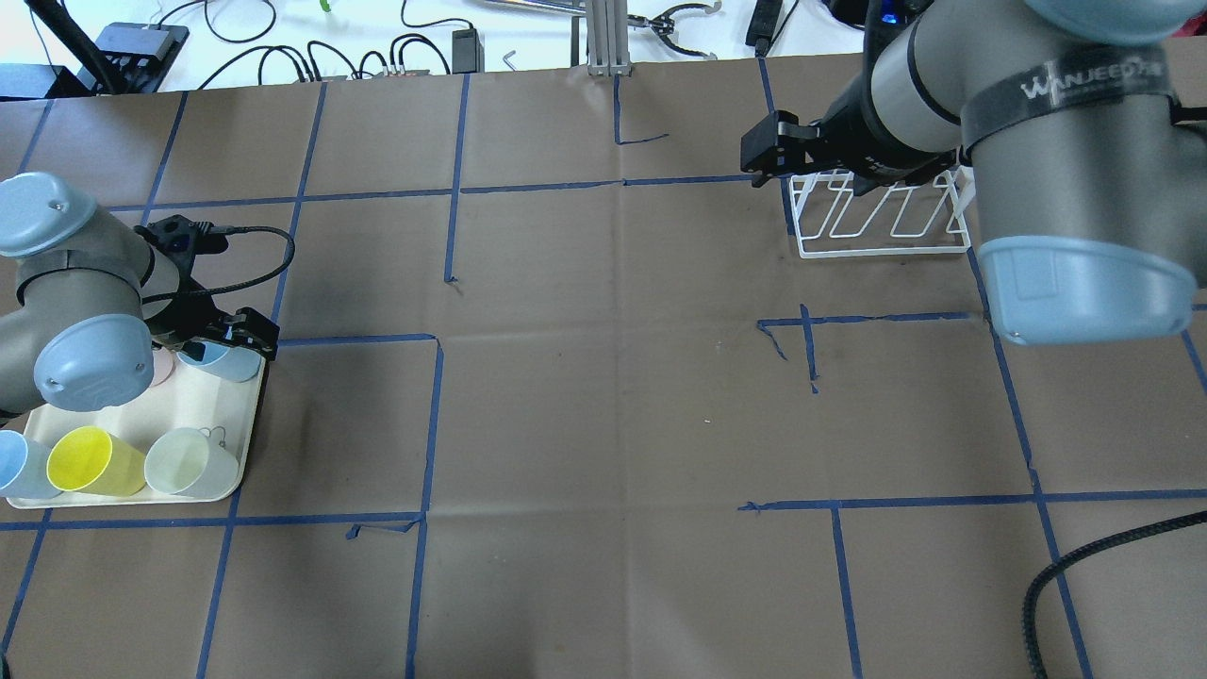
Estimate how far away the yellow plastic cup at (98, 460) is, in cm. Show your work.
Actual span ≈ 11.8 cm
Opposite edges: (50, 454), (146, 466)
Apparent span = sqrt((146 - 50)^2 + (466 - 454)^2) = 97 px
Focal length ≈ 660 px
Distance from the camera = focal length * actual span / apparent span = 660 * 11.8 / 97 = 80.3 cm
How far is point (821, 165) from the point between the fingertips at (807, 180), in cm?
8.7
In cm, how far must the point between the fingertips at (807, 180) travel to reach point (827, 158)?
8.9
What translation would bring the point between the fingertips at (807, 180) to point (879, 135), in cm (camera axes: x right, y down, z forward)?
-0.5, 1.1, -16.2
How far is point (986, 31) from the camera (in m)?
0.30
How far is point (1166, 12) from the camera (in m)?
0.25
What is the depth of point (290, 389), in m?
0.87
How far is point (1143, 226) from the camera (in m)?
0.27
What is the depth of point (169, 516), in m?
0.81
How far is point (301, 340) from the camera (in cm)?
90.5
